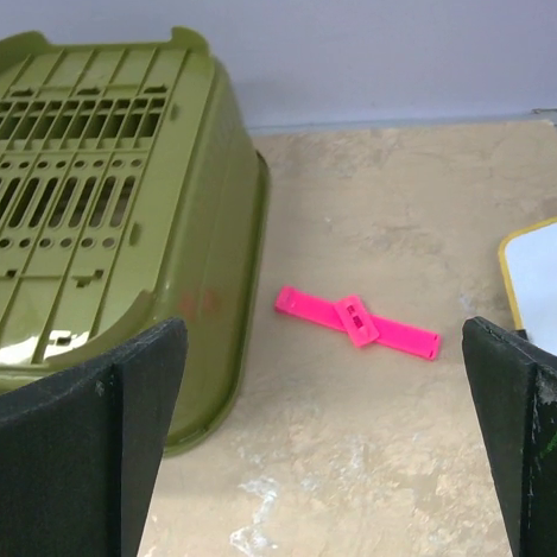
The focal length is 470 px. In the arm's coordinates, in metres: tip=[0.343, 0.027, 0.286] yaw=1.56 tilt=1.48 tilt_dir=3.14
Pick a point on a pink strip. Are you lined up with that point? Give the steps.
Pink strip: pixel (418, 342)
Where the gripper would land, going straight down: (351, 484)
Offset right in the image ≈ 0.065 m
Offset up in the image ≈ 0.117 m
Image right, in the arm's axes = (cos(yaw), sin(yaw)) = (cos(1.56), sin(1.56)) = (0.011, 1.000)
Image up, in the arm's axes = (-sin(yaw), cos(yaw)) = (-1.000, 0.011)
Move = offset right × image right + offset up × image up = 0.065 × (0.011, 1.000) + 0.117 × (-1.000, 0.011) = (-0.116, 0.066) m
Target = tip + move = (0.343, 0.027) + (-0.116, 0.066) = (0.227, 0.093) m
Length of the move = √((-0.116)² + 0.066²) = 0.133 m
Lined up (within 0.02 m)? 0.133 ≥ 0.02, so no
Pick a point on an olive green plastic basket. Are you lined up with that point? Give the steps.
Olive green plastic basket: pixel (103, 177)
Where the gripper would land, going straight down: (351, 484)
Offset right in the image ≈ -0.181 m
Offset up in the image ≈ 0.195 m
Image right, in the arm's axes = (cos(yaw), sin(yaw)) = (cos(1.56), sin(1.56)) = (0.011, 1.000)
Image up, in the arm's axes = (-sin(yaw), cos(yaw)) = (-1.000, 0.011)
Move = offset right × image right + offset up × image up = -0.181 × (0.011, 1.000) + 0.195 × (-1.000, 0.011) = (-0.197, -0.179) m
Target = tip + move = (0.343, 0.027) + (-0.197, -0.179) = (0.146, -0.152) m
Length of the move = √((-0.197)² + (-0.179)²) = 0.266 m
Lined up (within 0.02 m)? 0.266 ≥ 0.02, so no
